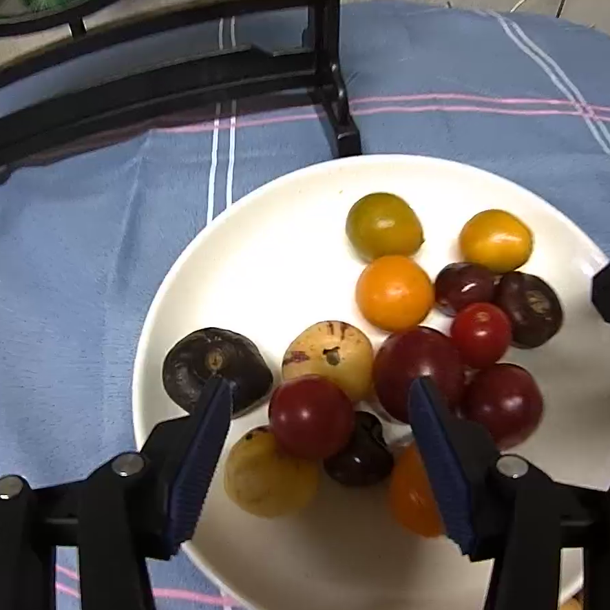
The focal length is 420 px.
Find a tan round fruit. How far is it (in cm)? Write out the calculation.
Location: (331, 350)
Endpoints: (291, 344), (371, 369)
Size in the image = sqrt((371 - 291)**2 + (369 - 344)**2) = 84 px
Physical size ~ 3.6 cm
Depth = focal length * physical size / size in the image = 420 * 3.6 / 84 = 18.0 cm
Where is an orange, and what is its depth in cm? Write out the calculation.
Location: (392, 288)
Endpoints: (367, 320), (420, 267)
Size in the image = sqrt((420 - 367)**2 + (320 - 267)**2) = 75 px
Physical size ~ 3.5 cm
Depth = focal length * physical size / size in the image = 420 * 3.5 / 75 = 19.6 cm
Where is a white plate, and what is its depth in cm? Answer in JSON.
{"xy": [335, 573], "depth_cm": 14.5}
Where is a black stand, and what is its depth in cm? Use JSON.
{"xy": [186, 85], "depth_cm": 28.1}
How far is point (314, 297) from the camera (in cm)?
22.2
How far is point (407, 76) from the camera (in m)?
0.330
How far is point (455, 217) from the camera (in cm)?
23.8
